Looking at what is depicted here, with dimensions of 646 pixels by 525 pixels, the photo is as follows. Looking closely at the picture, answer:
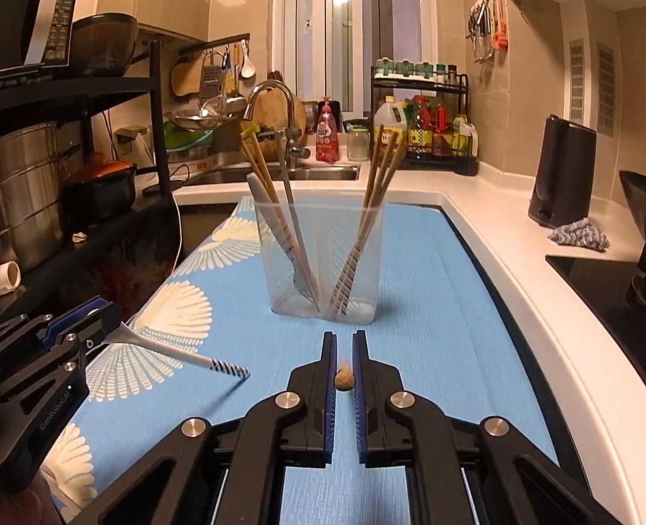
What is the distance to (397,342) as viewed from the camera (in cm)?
33.9

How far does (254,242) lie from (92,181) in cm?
48.4

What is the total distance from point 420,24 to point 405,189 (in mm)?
967

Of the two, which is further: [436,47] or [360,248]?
[436,47]

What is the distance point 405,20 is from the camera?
104.8 centimetres

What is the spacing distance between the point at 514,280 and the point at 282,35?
4.820 feet

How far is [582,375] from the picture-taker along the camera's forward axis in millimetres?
188

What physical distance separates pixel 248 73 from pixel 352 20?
0.55 metres

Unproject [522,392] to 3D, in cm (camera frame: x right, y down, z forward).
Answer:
(20.8, 13.7, 24.9)

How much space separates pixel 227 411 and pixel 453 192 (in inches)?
29.74

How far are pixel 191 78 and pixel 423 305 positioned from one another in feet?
4.83

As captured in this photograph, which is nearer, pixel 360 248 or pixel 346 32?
pixel 360 248

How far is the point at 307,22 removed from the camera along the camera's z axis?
1134 millimetres

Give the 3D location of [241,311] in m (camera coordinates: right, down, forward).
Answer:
(-0.113, 0.067, 0.407)

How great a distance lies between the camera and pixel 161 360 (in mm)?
319

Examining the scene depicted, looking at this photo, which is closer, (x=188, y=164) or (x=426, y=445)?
(x=426, y=445)

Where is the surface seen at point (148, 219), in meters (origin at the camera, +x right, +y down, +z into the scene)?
(-0.509, -0.126, 0.773)

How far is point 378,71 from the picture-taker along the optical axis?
1009mm

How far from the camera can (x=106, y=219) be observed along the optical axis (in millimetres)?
677

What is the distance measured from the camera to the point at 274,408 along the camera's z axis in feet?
0.24

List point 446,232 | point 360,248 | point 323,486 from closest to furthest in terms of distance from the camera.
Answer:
point 323,486 → point 360,248 → point 446,232

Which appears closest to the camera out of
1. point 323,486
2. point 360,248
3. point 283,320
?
point 323,486

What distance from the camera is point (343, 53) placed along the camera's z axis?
1.20 meters
